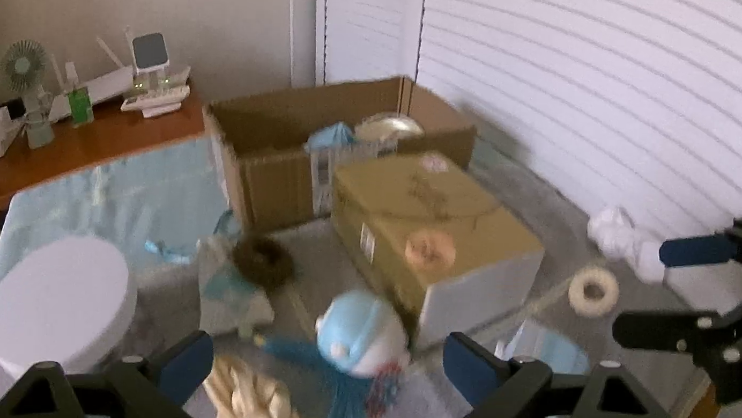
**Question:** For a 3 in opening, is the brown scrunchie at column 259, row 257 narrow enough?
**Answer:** Yes.

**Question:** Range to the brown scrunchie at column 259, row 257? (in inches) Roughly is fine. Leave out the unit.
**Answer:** 11

